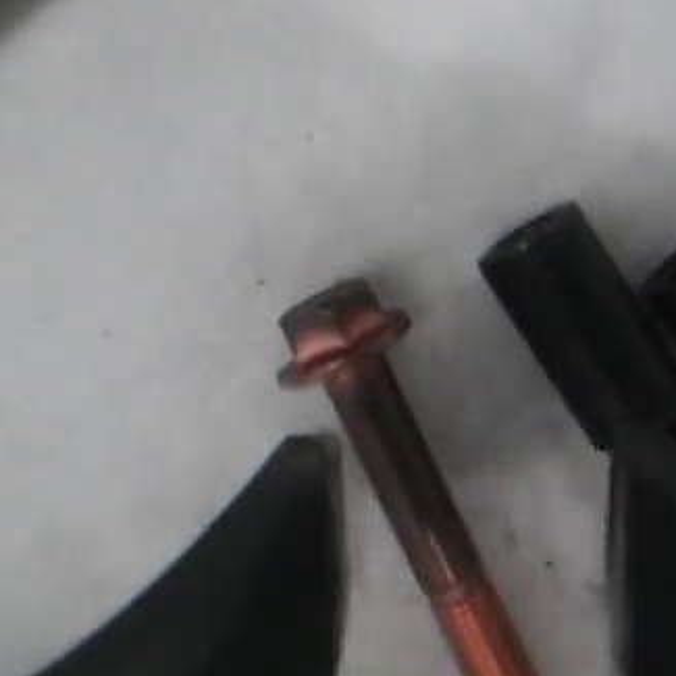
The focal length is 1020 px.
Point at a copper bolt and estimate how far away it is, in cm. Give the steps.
Location: (425, 535)
Edges: (312, 297), (537, 674)
Span in the image = √((537 - 312)² + (674 - 297)²) = 439 px
True span ≈ 6.7 cm
Depth = focal length · true span / span in the image = 1020 · 6.7 / 439 = 15.6 cm
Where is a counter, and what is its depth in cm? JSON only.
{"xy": [113, 304], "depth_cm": 15.0}
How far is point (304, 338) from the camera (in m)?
0.147
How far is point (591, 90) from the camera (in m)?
0.167
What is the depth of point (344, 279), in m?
0.157
